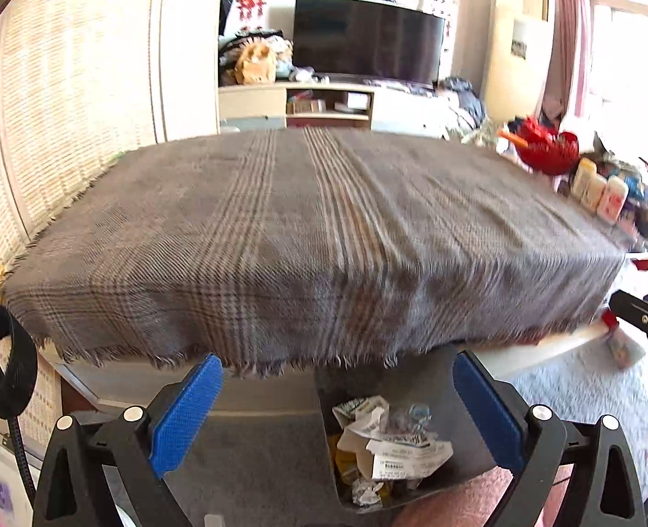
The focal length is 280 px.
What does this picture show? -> A gripper with blue pads is in front of a table covered with a fringed plaid cloth, with a bin of rubbish below and a television in the background.
Estimate the distance between the camera and the plaid cloth at <311, 244>. (Unit: mm) A rough figure will do. Answer in JSON. -> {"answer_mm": 246}
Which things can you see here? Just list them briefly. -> Plaid cloth, television, cabinet, bin with rubbish, bottles, red bowl, curtain
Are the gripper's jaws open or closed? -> The gripper is open.
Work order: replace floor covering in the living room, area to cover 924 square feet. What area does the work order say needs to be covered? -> The work order gives an area of 924 square feet.
What distance separates the spot at <308, 238> from the camera? (Unit: mm) A rough figure will do. Answer in JSON. -> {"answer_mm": 253}
Along the viewing direction, how far away is the red bowl at <549, 150>? (Unit: mm) A rough figure will do. Answer in JSON. -> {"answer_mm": 509}
